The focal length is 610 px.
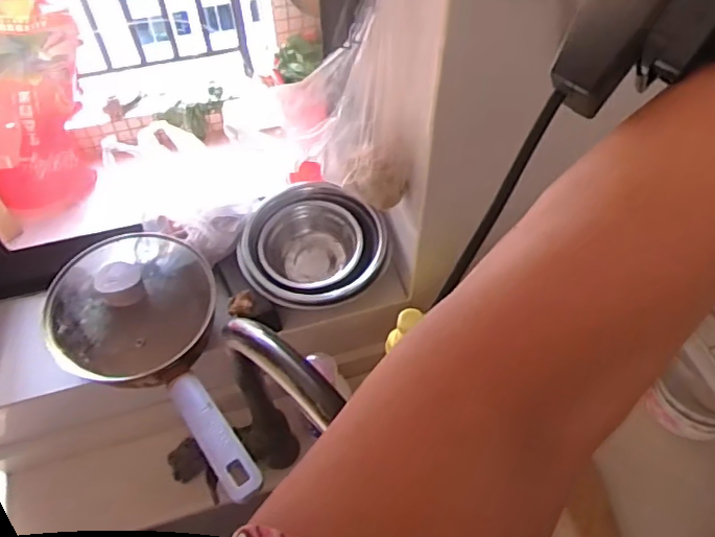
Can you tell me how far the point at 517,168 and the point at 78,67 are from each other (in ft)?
7.181

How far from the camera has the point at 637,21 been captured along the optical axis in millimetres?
183

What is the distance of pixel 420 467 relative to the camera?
0.572 ft

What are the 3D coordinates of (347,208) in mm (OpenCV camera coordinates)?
(-13, -76, 764)

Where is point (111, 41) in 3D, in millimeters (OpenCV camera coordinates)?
(-889, -819, 2188)

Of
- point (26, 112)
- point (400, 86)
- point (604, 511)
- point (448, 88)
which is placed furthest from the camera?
point (26, 112)

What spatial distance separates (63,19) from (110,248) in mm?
1583

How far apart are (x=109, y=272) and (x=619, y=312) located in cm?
58.3

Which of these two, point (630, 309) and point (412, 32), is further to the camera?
point (412, 32)

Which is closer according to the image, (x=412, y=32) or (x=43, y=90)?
(x=412, y=32)

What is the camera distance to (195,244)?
0.762 m

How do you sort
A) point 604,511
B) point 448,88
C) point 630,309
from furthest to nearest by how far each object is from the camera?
point 604,511 → point 448,88 → point 630,309

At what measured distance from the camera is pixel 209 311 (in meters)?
0.678

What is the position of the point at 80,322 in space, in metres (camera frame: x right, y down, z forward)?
(-0.301, 0.058, 0.659)

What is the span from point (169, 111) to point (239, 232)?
1767 millimetres

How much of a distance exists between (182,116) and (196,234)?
1.790 metres

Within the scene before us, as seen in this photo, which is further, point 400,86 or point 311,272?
point 311,272

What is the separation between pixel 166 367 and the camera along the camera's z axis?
2.129 feet

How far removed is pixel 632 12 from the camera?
18.4cm

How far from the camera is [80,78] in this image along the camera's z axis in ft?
6.856

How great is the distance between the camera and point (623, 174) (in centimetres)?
17.4

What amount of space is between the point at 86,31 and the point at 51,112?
0.294 m

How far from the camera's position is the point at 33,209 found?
218.4 centimetres
